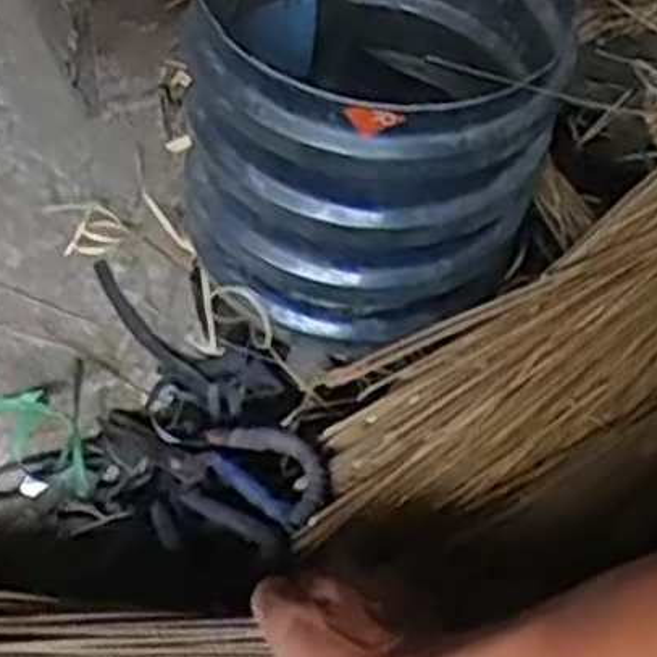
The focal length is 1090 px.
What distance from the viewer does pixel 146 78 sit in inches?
37.15

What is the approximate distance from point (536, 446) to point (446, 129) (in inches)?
8.31

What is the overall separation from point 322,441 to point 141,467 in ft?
0.431

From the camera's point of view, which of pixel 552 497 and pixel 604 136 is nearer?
pixel 552 497

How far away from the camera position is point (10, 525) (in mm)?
755

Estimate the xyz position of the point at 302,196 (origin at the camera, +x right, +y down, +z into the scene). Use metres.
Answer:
(-0.016, -0.083, 0.685)

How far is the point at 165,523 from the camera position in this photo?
29.18 inches

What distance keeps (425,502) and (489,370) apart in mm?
96

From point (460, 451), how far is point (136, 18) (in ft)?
1.481

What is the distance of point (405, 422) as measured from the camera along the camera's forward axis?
0.719m

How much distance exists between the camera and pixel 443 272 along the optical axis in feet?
2.465

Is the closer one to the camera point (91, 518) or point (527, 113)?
point (527, 113)

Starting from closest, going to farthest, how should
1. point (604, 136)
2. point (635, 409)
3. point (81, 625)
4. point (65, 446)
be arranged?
point (81, 625)
point (635, 409)
point (65, 446)
point (604, 136)

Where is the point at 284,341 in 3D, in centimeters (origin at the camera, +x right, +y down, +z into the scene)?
(-3.2, 0.9, 81.6)

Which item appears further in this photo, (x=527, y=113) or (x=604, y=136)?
(x=604, y=136)

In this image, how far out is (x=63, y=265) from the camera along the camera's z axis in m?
0.881

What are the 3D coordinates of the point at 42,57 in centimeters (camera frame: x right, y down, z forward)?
(-26.3, -25.0, 99.8)

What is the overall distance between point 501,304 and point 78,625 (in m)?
0.327

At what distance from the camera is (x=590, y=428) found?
0.697m

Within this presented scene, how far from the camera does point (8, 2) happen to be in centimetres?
103.5

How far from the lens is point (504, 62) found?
816mm

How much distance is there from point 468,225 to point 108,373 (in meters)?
0.299

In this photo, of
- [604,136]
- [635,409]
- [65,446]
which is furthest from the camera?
[604,136]
